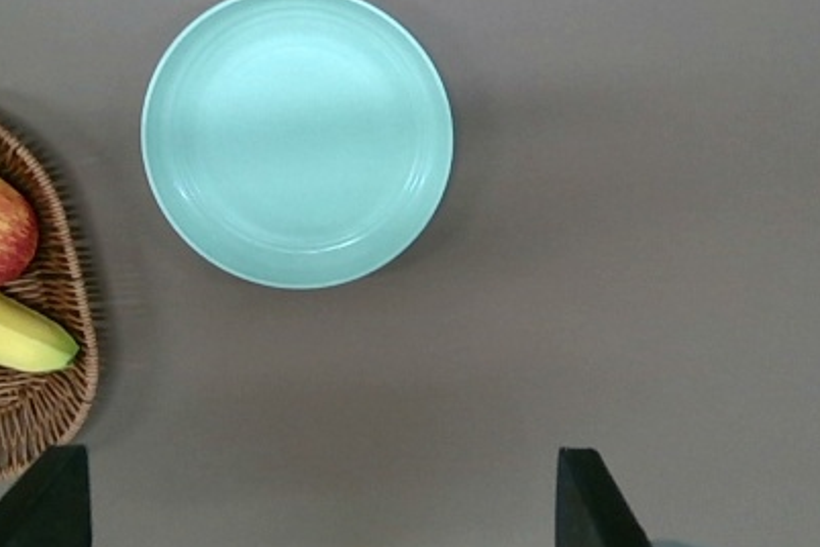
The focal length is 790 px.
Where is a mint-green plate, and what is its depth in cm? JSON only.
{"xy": [298, 137], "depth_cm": 52.3}
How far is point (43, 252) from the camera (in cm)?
52.8
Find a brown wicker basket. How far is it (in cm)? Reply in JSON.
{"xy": [17, 413], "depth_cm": 56.2}
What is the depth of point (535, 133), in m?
0.53
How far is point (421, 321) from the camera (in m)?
0.56
